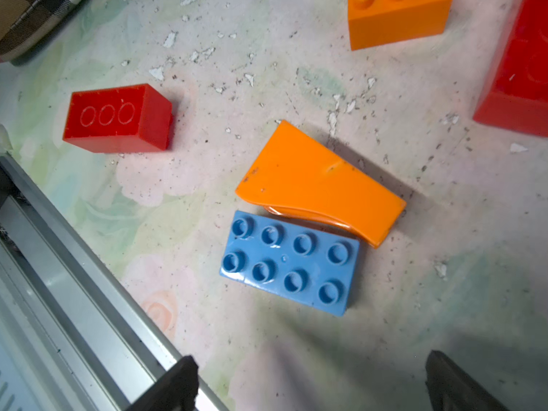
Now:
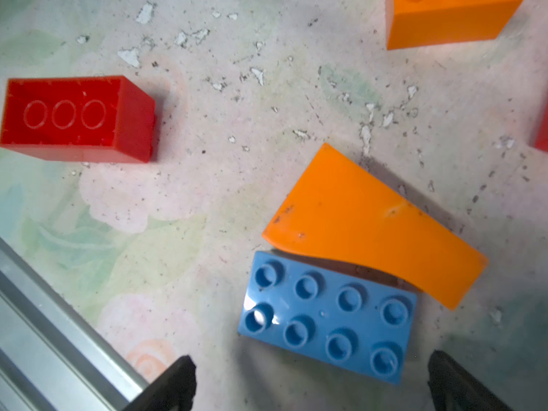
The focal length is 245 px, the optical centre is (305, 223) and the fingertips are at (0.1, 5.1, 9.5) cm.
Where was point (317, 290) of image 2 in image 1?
[278, 237]
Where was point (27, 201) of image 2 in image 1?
[79, 185]
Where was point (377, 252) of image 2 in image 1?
[319, 200]
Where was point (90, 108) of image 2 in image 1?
[124, 108]
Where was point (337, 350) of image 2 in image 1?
[291, 285]
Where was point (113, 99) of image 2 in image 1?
[139, 101]
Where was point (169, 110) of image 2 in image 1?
[182, 111]
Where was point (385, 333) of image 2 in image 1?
[330, 271]
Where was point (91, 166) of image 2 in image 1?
[125, 156]
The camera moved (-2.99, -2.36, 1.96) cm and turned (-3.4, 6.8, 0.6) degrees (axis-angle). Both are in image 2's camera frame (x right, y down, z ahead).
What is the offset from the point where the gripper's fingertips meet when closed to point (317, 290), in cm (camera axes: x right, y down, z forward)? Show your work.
Same point in image 1: (278, 237)
Lens distortion: small
Without the rotation = (278, 237) rotated by (3.4, -6.8, -0.6) degrees = (248, 223)
Disparity in x = 248 - 317 = -69 px
Pixels from centre = 248 - 305 = -57 px
Depth = (focal length * move right - pixels from centre * move ahead) / disparity = (245 * (-2.99) - (-57) * 1.96) / (-69) = (-732.55 - (-111.72)) / (-69) = -620.83 / (-69) = 9.0 cm
Right of the camera ~ 0.4 cm
Down from the camera ~ 2.3 cm
Offset = (right, down, depth) - fingertips = (0.4, 2.3, 9.0) - (0.1, 5.1, 9.5) = (0.3, -2.8, -0.5) cm
Would closing now pinch that exact spot? no
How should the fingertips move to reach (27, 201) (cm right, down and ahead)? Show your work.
Same point in image 1: (79, 185)
Lens distortion: small
Without the rotation = (79, 185) rotated by (3.4, -6.8, -0.6) degrees = (14, 167)
Disparity in y = 167 - 201 = -34 px
Pixels from centre = 167 - 223 = -56 px
Depth = (focal length * move down - pixels from centre * move ahead) / disparity = (245 * (-2.36) - (-56) * 1.96) / (-34) = (-578.2 - (-109.76)) / (-34) = -468.44 / (-34) = 13.8 cm
Right of the camera = (x - centre x) * depth / focal length = (27 - 305) * 13.8 / 245 = -15.7 cm
Down from the camera = (y - centre y) * depth / focal length = (201 - 223) * 13.8 / 245 = -1.2 cm
Offset = (right, down, depth) - fingertips = (-15.7, -1.2, 13.8) - (0.1, 5.1, 9.5) = (-15.8, -6.3, 4.3) cm
Would closing now pinch that exact spot? no
